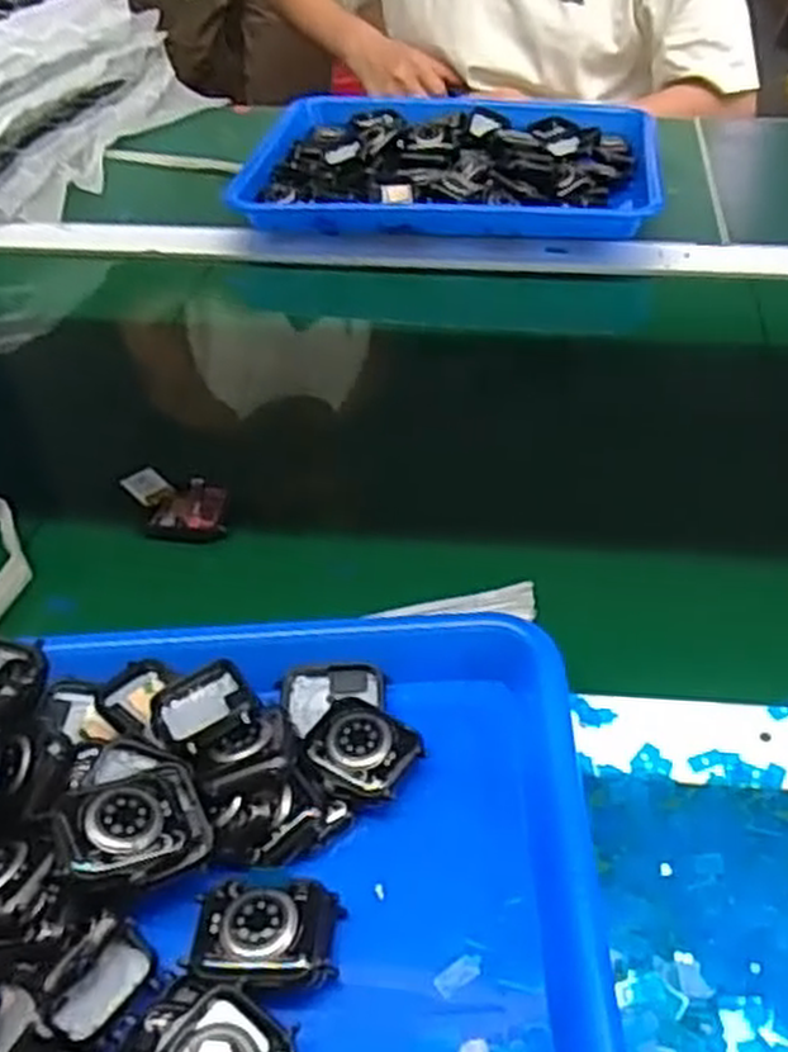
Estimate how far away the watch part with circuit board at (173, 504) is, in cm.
51.1
